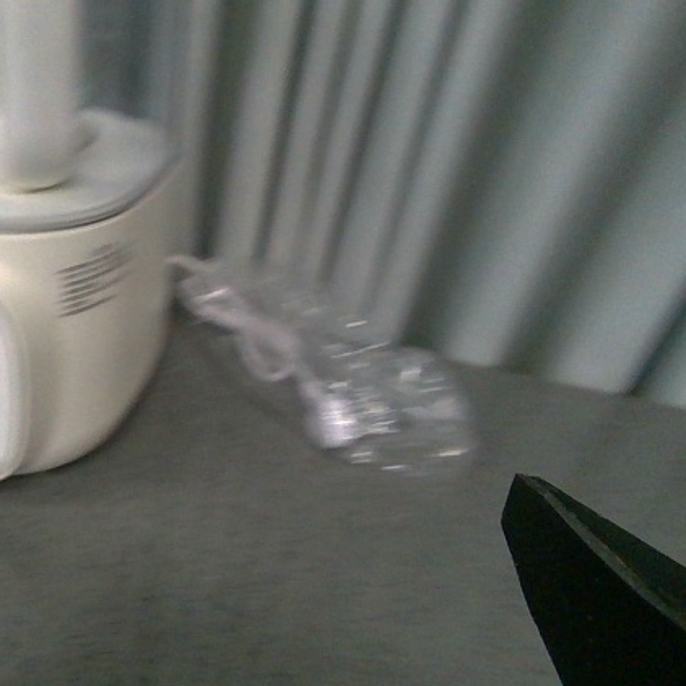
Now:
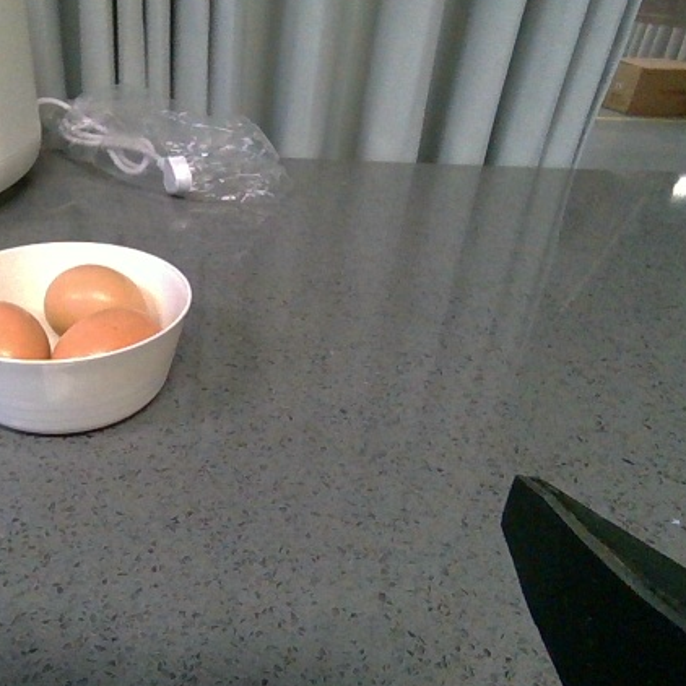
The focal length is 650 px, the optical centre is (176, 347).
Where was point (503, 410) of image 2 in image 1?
out of view
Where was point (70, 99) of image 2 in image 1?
[205, 258]
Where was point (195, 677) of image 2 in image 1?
out of view
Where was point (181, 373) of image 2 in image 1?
out of view
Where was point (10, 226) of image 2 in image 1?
[110, 497]
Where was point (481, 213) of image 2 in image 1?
out of view
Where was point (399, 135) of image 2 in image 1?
[609, 364]
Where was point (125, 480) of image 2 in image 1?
out of view
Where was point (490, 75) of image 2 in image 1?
out of view
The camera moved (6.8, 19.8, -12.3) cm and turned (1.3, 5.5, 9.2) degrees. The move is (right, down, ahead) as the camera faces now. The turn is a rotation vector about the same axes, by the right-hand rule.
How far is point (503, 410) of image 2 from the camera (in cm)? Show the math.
Match in image 1: out of view, so can't triangulate
Estimated depth ≈ 30.3 cm
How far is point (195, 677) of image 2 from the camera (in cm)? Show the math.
Match in image 1: out of view, so can't triangulate
Estimated depth ≈ 18.8 cm
